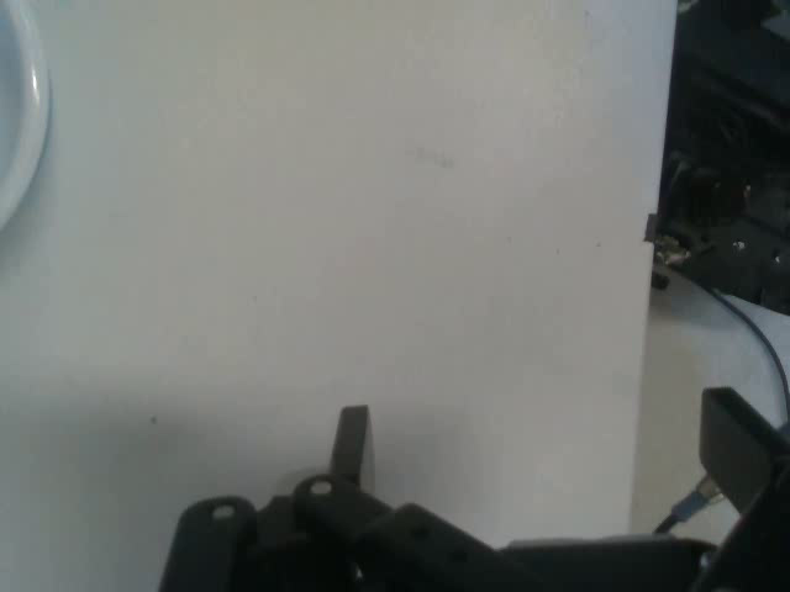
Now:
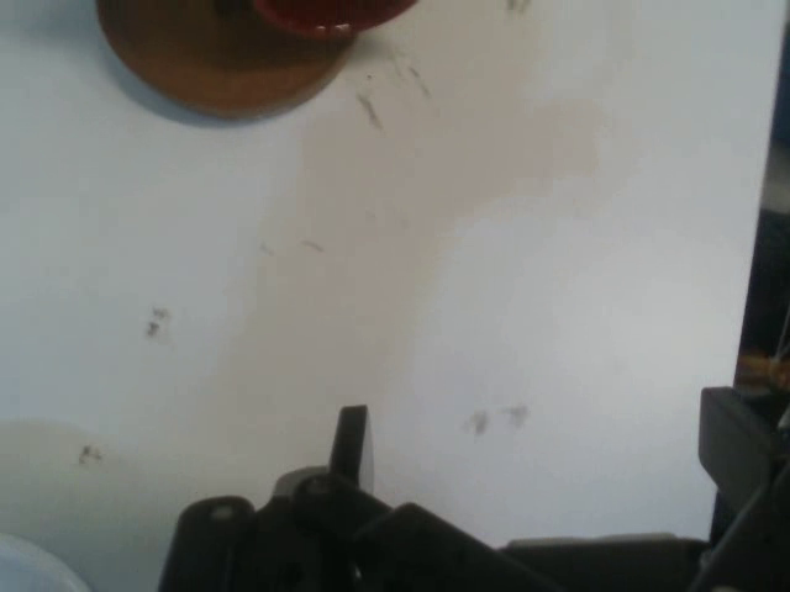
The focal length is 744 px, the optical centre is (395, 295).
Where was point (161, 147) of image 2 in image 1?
out of view
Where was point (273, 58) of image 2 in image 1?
out of view
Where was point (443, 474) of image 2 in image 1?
out of view
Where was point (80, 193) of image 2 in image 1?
out of view
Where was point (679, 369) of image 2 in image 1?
out of view
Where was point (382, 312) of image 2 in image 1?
out of view
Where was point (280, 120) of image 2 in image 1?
out of view
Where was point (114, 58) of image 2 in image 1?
out of view
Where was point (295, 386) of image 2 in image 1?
out of view
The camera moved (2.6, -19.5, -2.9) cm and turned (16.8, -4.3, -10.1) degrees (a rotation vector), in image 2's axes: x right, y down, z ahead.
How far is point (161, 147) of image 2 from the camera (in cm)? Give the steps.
Same point in image 1: out of view, so can't triangulate
Depth: about 41.9 cm
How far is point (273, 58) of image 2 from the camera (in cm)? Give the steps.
Same point in image 1: out of view, so can't triangulate
Depth: about 41.2 cm
